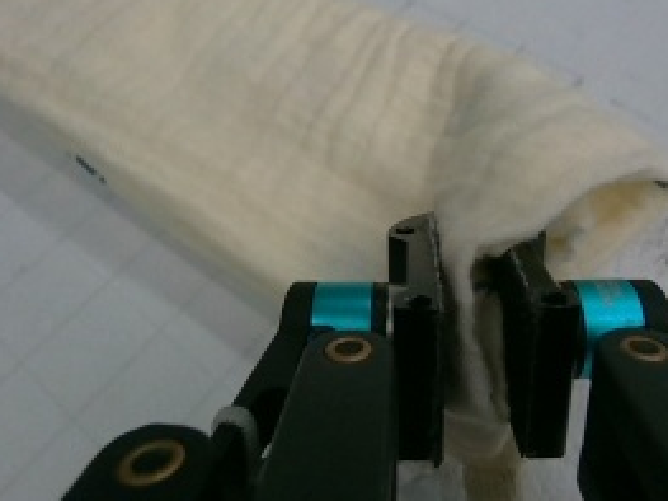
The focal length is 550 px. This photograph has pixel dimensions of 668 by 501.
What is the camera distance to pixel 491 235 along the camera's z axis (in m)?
0.09

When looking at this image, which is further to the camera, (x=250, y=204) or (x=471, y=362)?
(x=250, y=204)

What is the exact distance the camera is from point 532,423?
0.08 metres

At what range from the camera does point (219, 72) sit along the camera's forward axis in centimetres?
14.3

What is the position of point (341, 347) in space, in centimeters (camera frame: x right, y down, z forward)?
(0.1, 1.2, 6.9)

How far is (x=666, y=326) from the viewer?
71mm

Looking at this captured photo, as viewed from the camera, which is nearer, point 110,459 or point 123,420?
point 110,459

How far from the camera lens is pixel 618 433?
0.06 metres

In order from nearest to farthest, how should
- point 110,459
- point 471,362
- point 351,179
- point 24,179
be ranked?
1. point 110,459
2. point 471,362
3. point 351,179
4. point 24,179

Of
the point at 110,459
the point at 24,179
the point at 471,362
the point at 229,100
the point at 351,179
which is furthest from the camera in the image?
the point at 24,179

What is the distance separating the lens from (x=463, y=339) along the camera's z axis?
89 millimetres

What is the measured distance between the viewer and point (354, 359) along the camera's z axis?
6.6 cm

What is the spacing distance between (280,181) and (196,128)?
0.03m

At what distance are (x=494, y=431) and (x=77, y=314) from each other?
0.322 ft

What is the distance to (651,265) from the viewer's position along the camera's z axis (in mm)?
108

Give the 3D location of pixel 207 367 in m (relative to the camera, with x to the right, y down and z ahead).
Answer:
(-0.027, 0.025, 0.123)

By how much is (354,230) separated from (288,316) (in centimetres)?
3.0

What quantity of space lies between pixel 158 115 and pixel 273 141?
32 mm

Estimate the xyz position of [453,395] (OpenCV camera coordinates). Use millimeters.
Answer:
(19, 23, 87)

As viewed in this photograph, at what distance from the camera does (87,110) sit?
0.472ft

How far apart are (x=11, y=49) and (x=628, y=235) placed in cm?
17.0

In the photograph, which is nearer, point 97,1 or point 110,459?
point 110,459

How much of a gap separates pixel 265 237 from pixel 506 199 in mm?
46
